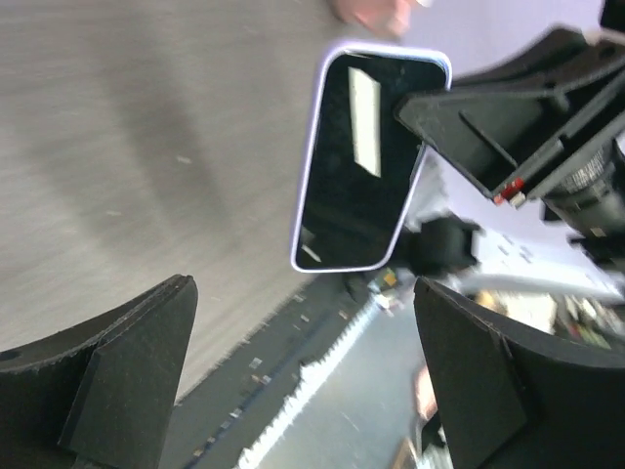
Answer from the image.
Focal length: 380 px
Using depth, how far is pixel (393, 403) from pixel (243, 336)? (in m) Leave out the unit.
0.368
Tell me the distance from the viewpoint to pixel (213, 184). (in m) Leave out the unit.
0.374
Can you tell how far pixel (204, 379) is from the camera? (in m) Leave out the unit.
0.363
